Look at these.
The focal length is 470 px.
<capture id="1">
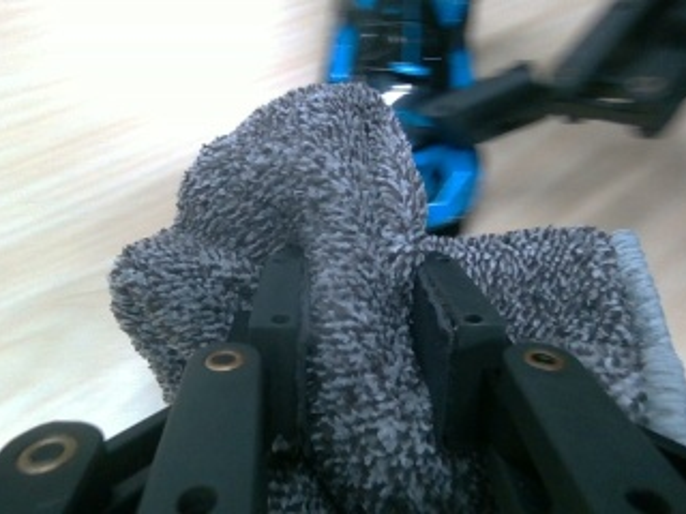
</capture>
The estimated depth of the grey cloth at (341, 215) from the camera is 9.1 centimetres.
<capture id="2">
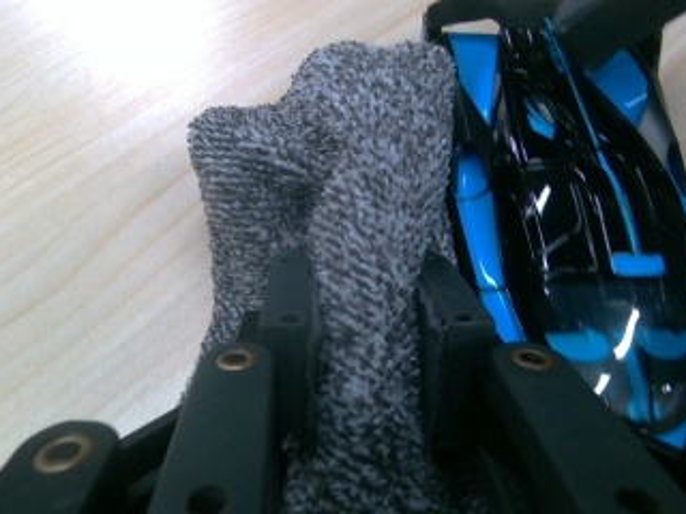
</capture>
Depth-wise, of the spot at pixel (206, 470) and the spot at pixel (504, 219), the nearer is the spot at pixel (206, 470).
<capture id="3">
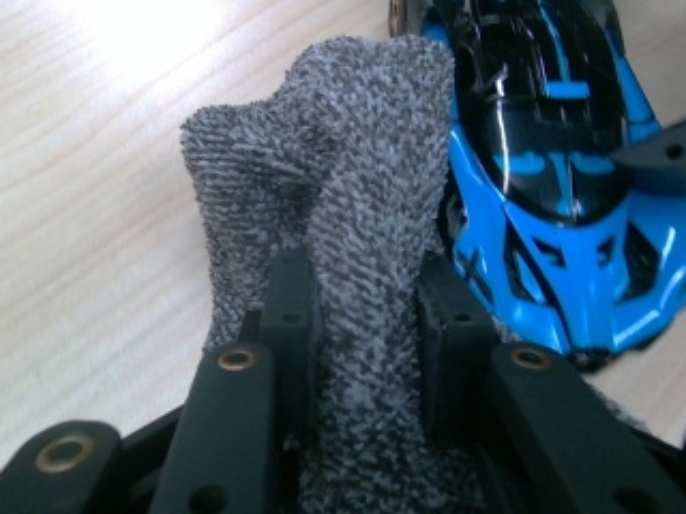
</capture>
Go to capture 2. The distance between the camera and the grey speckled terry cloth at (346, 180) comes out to 8.1 centimetres.
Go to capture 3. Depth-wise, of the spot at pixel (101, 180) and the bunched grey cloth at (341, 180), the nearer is the bunched grey cloth at (341, 180).
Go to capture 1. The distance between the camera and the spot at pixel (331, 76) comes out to 18.9 centimetres.
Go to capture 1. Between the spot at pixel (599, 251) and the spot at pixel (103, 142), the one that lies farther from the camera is the spot at pixel (103, 142).
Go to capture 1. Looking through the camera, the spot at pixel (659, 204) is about 21.7 centimetres away.
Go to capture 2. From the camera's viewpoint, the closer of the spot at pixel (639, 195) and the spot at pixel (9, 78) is the spot at pixel (639, 195).
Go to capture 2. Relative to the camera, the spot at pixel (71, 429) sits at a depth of 5.6 centimetres.
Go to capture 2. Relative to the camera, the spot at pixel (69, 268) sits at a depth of 12.6 centimetres.
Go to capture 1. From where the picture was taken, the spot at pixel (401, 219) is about 9.6 centimetres away.
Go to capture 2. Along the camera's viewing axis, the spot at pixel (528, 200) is 11.0 centimetres out.
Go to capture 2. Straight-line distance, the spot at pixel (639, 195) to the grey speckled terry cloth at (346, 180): 7.3 centimetres.
